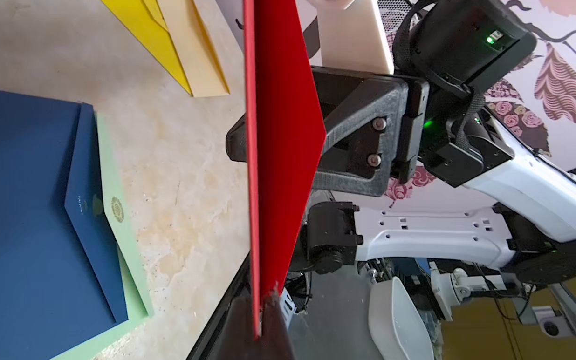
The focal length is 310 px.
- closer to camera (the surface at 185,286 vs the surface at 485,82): surface at 485,82
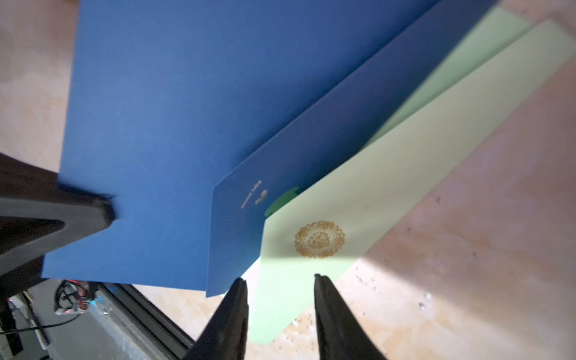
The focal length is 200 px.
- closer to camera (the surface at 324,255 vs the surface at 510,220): surface at 510,220
